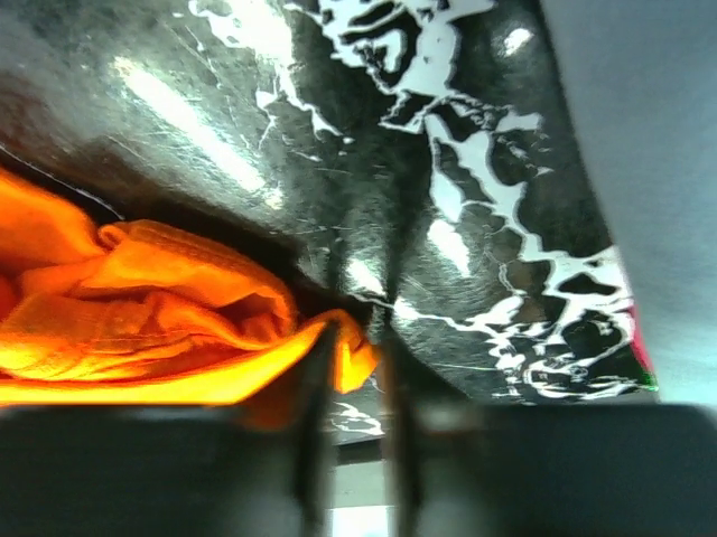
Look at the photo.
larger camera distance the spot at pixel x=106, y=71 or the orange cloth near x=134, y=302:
the orange cloth near x=134, y=302
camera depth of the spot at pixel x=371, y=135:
90 millimeters
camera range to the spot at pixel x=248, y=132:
91 millimeters
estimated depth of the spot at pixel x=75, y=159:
99 millimeters
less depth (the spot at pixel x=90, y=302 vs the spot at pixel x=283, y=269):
the spot at pixel x=90, y=302
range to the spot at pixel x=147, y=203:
108 millimeters
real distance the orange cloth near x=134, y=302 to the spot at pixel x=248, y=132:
53 millimeters
